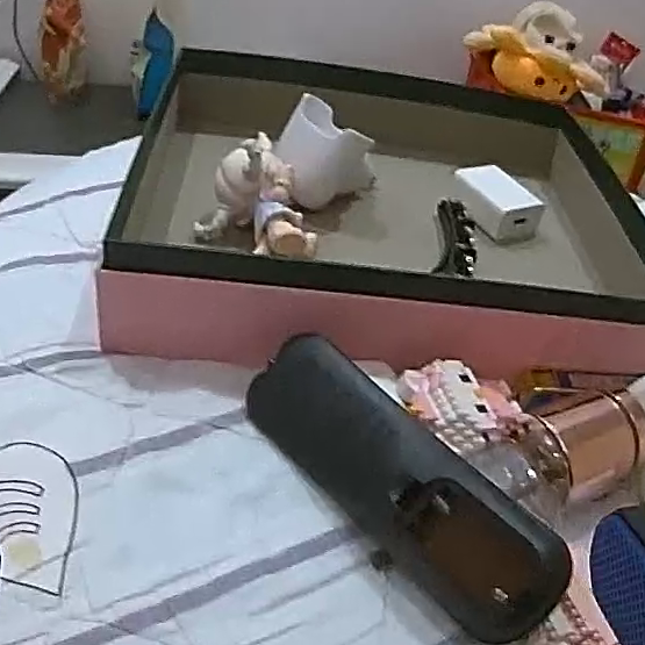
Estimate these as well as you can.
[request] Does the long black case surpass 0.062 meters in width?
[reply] no
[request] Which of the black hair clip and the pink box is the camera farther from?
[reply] the black hair clip
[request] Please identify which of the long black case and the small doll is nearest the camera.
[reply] the long black case
